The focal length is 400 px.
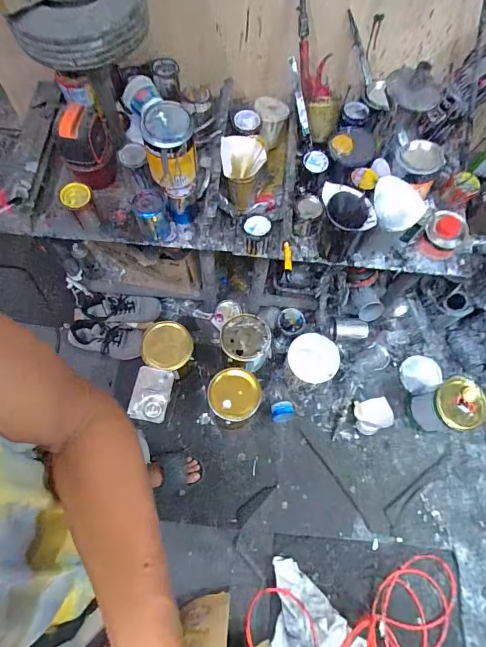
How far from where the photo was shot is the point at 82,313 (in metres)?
1.378

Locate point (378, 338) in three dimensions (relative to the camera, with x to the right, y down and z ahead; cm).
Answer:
(49.0, 5.3, 143.4)

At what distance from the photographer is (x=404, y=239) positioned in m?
0.958

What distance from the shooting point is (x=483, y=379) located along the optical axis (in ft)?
4.696

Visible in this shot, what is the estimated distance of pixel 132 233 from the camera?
3.144 ft

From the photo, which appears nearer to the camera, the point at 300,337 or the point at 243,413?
the point at 243,413

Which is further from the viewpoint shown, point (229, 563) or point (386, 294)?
point (386, 294)

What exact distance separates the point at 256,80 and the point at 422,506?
4.697 feet

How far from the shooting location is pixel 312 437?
135.1 cm

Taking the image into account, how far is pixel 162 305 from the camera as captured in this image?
4.848 ft

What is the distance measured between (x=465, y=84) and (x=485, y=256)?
0.513 meters

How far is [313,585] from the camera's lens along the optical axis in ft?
3.888

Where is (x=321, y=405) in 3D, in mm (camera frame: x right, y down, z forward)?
(276, 288, 1379)

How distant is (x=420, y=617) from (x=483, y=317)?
3.182 ft

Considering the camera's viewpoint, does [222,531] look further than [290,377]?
No

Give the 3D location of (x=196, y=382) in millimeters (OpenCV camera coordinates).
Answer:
(-164, 208, 1386)

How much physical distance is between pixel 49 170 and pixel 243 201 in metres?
0.486

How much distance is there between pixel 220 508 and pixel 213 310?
678 mm

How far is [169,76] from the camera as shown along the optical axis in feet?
3.501

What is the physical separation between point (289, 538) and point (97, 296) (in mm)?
1011

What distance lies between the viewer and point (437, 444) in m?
1.335
